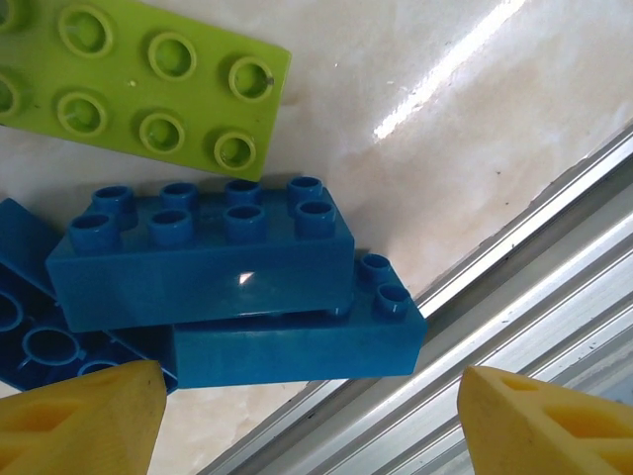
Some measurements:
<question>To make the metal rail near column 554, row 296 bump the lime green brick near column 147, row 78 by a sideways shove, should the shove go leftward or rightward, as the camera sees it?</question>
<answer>leftward</answer>
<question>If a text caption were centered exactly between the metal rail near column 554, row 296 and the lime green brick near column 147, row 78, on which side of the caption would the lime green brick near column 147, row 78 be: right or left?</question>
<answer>left</answer>
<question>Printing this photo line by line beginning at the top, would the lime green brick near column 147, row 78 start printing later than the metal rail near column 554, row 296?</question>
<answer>no</answer>
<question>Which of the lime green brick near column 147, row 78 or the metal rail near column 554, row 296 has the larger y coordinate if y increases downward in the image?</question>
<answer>the metal rail</answer>
